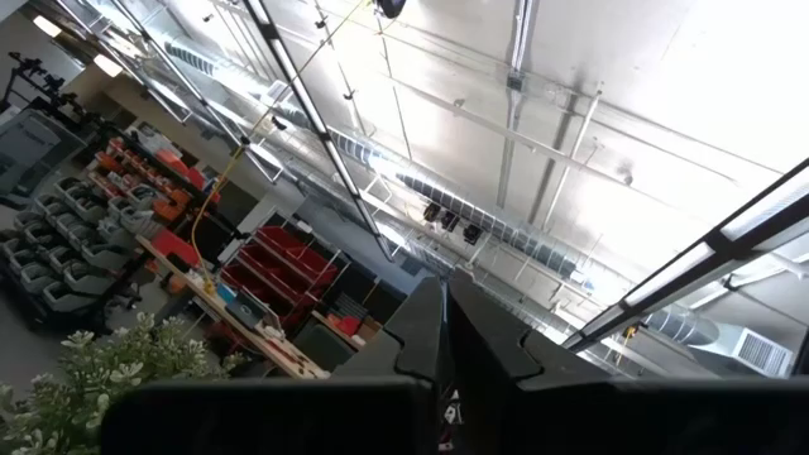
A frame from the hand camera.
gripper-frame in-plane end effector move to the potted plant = 230 mm to the left, 139 mm down
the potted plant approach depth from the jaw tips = 150 mm
